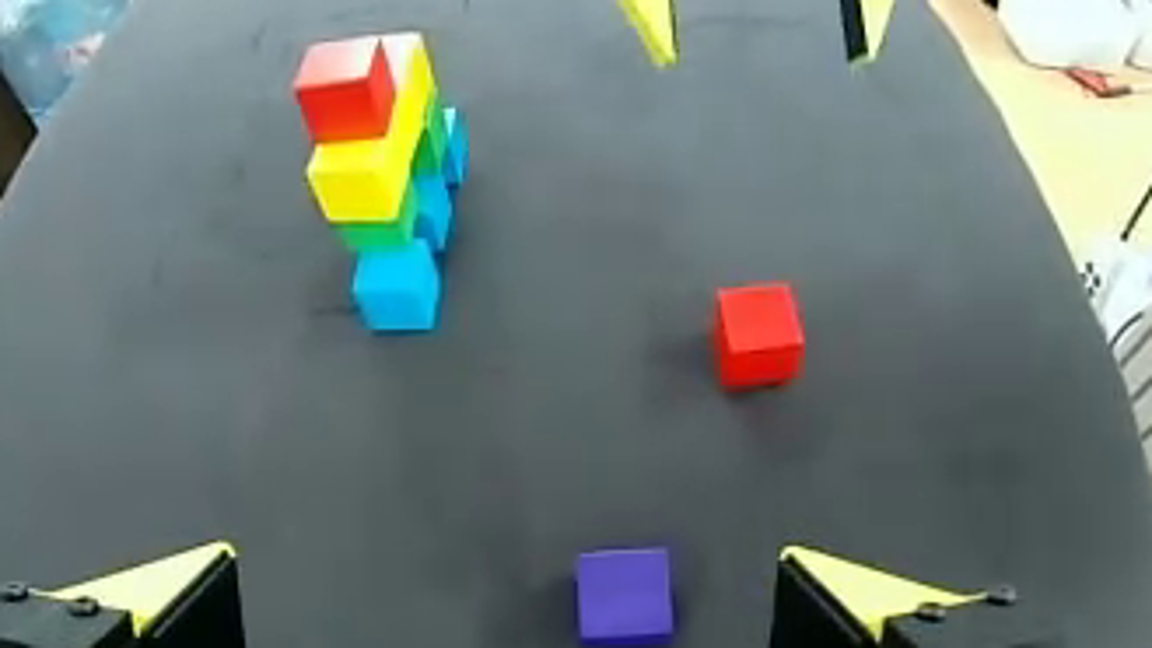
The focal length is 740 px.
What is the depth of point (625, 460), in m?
0.287
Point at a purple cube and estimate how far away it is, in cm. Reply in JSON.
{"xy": [625, 600], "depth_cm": 22.5}
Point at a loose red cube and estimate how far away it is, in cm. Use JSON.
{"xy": [754, 334], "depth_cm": 27.9}
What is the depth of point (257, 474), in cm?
30.3
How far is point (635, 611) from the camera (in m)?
0.223
